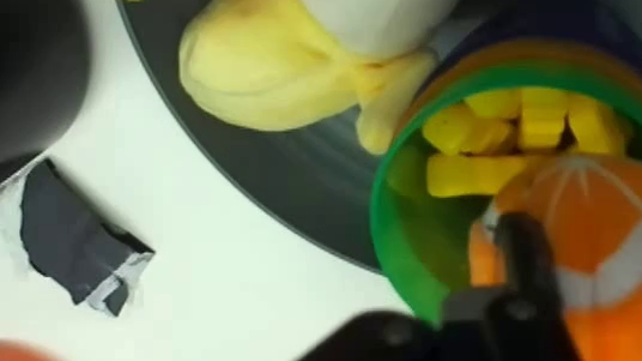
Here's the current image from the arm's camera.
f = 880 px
Input: Can you see the green cup?
Output: yes
